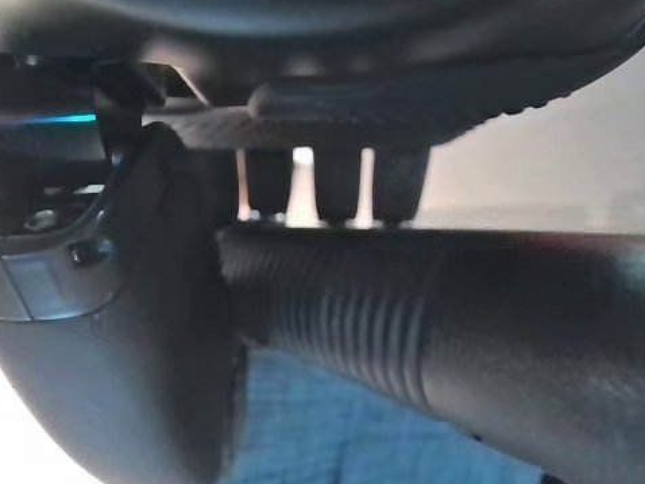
Q1. What is the depth value of the spot at pixel (159, 363)?
A1. roughly 6.9 centimeters

Q2. What is the depth value of the spot at pixel (123, 411)?
A2. roughly 6.8 centimeters

Q3. What is the depth value of the spot at pixel (130, 237)?
A3. roughly 6.1 centimeters

Q4. What is the depth value of the spot at pixel (300, 244)?
A4. roughly 9.6 centimeters

